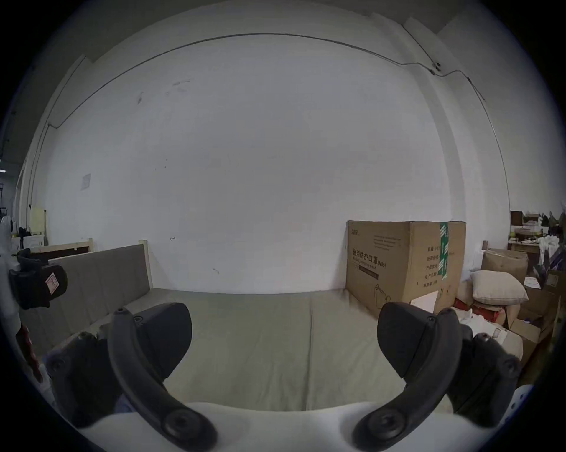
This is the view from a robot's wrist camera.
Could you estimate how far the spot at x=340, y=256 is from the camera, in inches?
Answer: 45.1
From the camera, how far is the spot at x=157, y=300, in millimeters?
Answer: 821
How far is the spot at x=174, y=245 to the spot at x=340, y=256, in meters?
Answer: 1.210
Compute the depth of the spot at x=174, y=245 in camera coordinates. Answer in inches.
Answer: 41.2
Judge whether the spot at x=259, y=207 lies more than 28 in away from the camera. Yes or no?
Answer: yes
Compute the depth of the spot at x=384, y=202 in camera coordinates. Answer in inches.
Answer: 45.6
